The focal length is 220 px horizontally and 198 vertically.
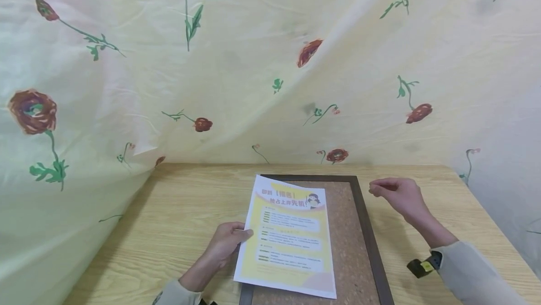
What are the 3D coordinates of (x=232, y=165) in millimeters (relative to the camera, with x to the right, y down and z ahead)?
(-134, 53, 769)

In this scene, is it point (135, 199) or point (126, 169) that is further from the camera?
point (135, 199)

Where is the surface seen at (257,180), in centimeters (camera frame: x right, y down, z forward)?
(-3.7, 8.9, 61.4)

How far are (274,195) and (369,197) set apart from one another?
0.870 feet

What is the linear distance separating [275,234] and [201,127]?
40.0cm

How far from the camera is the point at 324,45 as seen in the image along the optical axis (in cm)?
41.7

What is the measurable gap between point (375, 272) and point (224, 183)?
486mm

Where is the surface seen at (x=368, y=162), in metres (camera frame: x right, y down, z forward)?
(0.324, 0.037, 0.709)

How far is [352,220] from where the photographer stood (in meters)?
0.56

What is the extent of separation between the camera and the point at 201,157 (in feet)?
2.49

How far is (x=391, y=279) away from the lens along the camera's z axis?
446mm

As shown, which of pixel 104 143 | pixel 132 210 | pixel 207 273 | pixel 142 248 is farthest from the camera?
pixel 132 210

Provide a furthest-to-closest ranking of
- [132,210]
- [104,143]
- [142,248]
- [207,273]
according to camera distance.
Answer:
[132,210] → [142,248] → [104,143] → [207,273]

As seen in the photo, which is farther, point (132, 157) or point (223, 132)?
point (223, 132)

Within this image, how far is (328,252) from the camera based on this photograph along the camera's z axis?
494 mm

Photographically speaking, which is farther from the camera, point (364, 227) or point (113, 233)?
point (113, 233)

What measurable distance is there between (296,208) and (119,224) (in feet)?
1.65

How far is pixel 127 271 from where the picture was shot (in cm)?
50.8

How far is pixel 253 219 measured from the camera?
1.729 feet

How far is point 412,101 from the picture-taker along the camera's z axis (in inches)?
21.21

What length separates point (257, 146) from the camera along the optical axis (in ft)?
2.30

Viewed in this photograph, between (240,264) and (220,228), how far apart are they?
3.57 inches

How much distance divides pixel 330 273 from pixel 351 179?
30.1 cm
